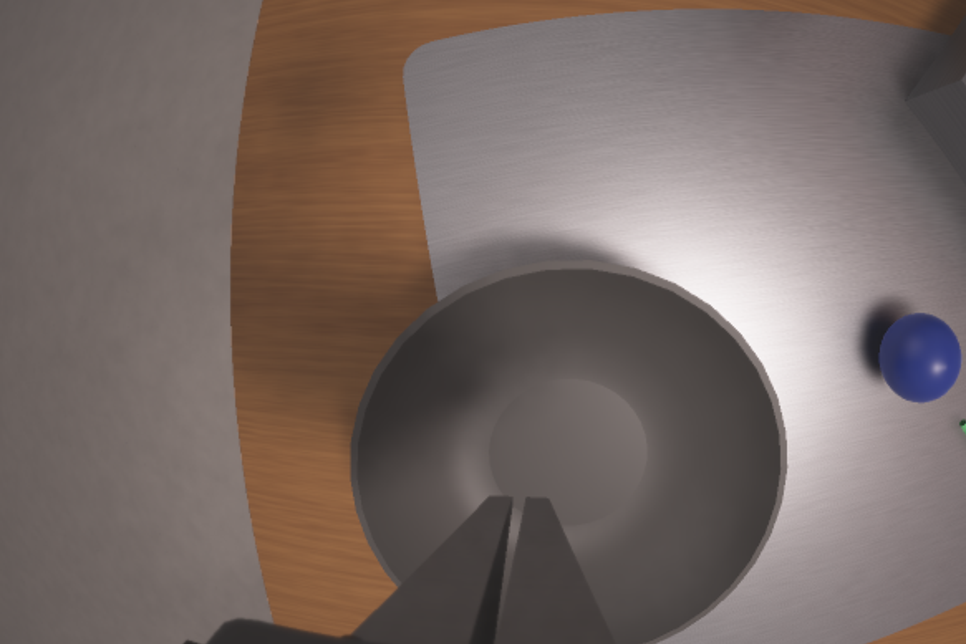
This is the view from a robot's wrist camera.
[request] vertical offset of the ball from the tool axis in the gripper's frame?
[reply] Up by 3.8 cm.
[request] The bowl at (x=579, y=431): how far in front of the fingers, along the direction the hand points?
[reply] ~7.3 cm.
[request] Please give the three-axis offset from the jaws to the surface at (x=696, y=330).
[reply] Right by 6.4 cm, up by 4.7 cm, forward by 4.6 cm.
[request] Find the gripper displacement, left-right and up-down in the camera view, that aligns it with the surface at (x=282, y=270).
[reply] Left by 11.8 cm, up by 7.2 cm.
[request] How far is it, along the gripper's heading, from the fingertips to the ball?
[reply] ~4.2 cm.
[request] Looking at the gripper, is the ball off to its left or its right?
[reply] Right.
[request] Teleop check — nudging the hand 16 cm forward, would it still be short of the surface at (x=282, y=270)?
[reply] No.
[request] Sideways adjustment for the bowl?
[reply] Right by 2.1 cm.
